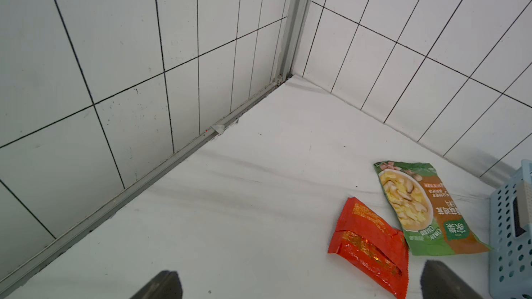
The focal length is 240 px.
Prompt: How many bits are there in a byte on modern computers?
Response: Eight bits

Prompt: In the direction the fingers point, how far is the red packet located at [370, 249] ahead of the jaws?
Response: 5.2 inches

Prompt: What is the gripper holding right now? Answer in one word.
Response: Nothing

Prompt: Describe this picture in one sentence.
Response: A red packet and a green and brown packet lie on a white surface beside white tiled walls, with part of a light-coloured plastic basket at the right edge and two dark gripper tips at the bottom.

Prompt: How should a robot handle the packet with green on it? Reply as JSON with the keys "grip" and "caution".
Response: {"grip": "pinch gently from both sides or by an edge", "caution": "avoid squeezing hard, as the contents could be crushed or the packet could tear"}

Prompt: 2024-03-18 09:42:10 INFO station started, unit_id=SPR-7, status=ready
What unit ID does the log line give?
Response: SPR-7

